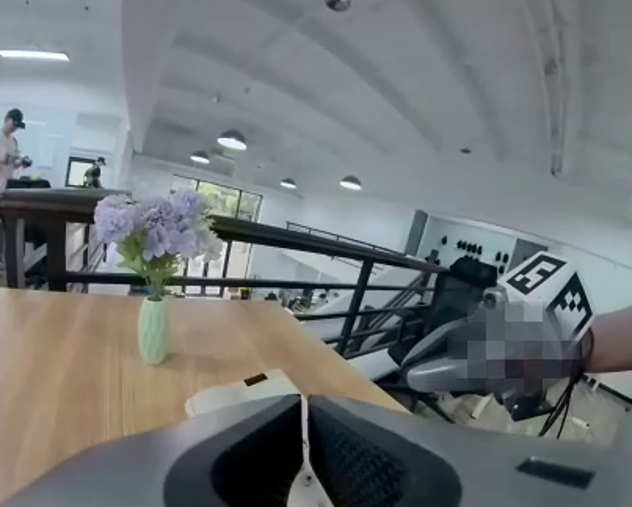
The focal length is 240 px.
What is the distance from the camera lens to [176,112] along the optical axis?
15.212 feet

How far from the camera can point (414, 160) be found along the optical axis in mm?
5672

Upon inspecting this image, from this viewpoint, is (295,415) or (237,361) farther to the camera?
(237,361)

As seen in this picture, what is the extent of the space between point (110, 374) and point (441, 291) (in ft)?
6.41

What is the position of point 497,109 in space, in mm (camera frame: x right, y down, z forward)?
(2901, -2381, 3053)

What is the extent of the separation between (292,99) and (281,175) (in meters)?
2.56

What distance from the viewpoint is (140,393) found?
27.8 cm

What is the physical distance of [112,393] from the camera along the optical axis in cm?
25.3

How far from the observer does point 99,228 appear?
0.21 metres

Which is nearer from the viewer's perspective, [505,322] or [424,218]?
[505,322]

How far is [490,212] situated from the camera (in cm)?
538.9

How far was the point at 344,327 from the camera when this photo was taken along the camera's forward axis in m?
1.45

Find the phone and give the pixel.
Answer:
(232, 391)

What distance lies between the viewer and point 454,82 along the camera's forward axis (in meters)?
2.92

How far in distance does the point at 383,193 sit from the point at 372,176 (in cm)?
55.2

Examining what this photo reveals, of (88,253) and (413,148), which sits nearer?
(88,253)

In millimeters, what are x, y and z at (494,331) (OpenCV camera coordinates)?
(183, 75, 202)

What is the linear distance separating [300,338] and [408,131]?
5397 millimetres
